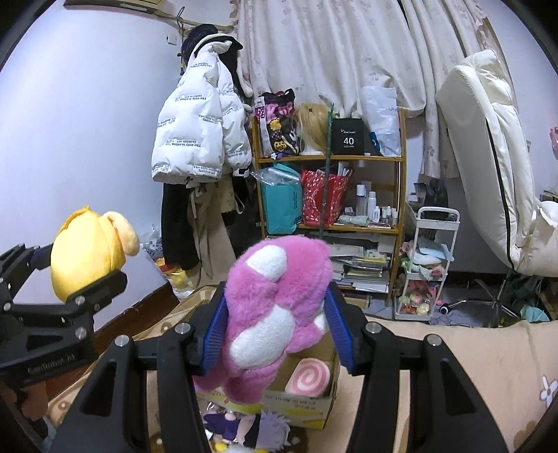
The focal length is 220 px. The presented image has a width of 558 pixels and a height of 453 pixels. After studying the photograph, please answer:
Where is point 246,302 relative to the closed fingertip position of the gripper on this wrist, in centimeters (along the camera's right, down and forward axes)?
(-1.5, -0.4, -3.5)

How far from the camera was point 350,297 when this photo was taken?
3.521 feet

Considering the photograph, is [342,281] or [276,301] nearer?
[276,301]

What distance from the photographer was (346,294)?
1083 mm

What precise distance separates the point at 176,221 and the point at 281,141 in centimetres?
62.2

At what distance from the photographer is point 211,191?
39.99 inches

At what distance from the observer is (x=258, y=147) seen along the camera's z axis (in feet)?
3.155

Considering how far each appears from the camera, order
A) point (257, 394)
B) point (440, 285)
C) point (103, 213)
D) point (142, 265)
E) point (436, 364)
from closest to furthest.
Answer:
point (436, 364) → point (257, 394) → point (440, 285) → point (103, 213) → point (142, 265)

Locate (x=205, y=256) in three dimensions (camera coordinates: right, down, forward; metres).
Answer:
(-0.390, 0.136, 1.108)

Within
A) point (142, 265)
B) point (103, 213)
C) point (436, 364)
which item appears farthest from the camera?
point (142, 265)

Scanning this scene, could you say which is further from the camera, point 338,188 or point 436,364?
point 338,188

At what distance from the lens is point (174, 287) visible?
43.75 inches

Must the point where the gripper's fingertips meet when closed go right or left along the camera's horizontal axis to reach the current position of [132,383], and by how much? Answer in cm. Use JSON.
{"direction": "left", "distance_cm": 4.9}

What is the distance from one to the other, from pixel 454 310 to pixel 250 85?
1690 mm

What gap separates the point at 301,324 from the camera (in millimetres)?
107

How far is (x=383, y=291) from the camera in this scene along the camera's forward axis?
959 millimetres

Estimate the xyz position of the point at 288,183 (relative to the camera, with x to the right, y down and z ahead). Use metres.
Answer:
(0.044, -0.211, 0.924)

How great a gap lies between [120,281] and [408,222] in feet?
3.510

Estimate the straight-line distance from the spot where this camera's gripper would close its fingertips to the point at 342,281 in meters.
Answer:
1.013

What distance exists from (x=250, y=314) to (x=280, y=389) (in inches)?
11.40

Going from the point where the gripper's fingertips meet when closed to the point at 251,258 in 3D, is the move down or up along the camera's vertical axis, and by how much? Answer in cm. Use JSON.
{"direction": "up", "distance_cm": 2.4}

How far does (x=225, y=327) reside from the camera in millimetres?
91

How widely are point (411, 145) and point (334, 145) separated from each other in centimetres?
49.0

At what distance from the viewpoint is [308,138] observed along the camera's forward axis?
93.9cm

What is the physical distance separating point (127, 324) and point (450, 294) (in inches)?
74.63

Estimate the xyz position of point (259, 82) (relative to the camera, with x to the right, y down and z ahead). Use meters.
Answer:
(-0.107, -0.840, 1.003)

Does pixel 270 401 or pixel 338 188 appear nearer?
pixel 270 401
